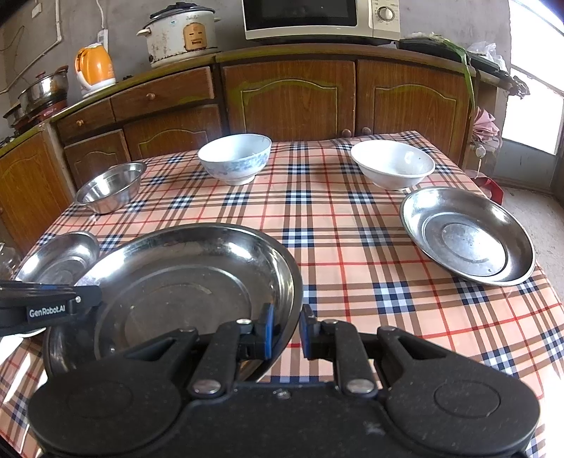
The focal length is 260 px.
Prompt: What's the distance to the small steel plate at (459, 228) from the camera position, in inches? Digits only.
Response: 12.8

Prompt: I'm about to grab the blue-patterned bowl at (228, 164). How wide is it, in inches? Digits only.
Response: 4.3

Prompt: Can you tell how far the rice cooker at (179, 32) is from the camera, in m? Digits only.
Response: 0.623

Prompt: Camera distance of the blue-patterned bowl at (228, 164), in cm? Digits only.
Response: 39.0

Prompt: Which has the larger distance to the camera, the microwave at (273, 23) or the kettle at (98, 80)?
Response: kettle

